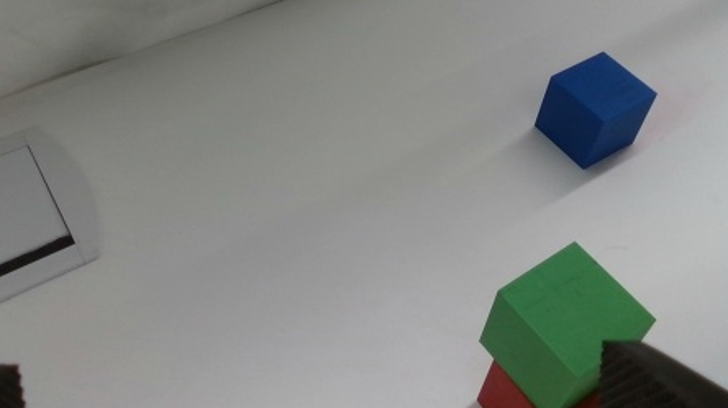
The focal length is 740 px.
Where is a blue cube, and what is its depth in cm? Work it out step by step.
Pixel: (597, 102)
Opposite edges: (561, 149), (624, 68)
Size in the image = sqrt((624 - 561)^2 + (149 - 68)^2) = 103 px
Real size ≈ 6.4 cm
Depth = focal length * real size / size in the image = 740 * 6.4 / 103 = 46.0 cm
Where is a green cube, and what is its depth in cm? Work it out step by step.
Pixel: (564, 307)
Opposite edges: (510, 375), (610, 276)
Size in the image = sqrt((610 - 510)^2 + (375 - 276)^2) = 141 px
Real size ≈ 5.9 cm
Depth = focal length * real size / size in the image = 740 * 5.9 / 141 = 31.0 cm
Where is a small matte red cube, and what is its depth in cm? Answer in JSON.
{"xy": [494, 392], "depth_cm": 33.4}
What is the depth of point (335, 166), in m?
0.48
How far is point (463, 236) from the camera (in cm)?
44.6
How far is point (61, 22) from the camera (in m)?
0.51
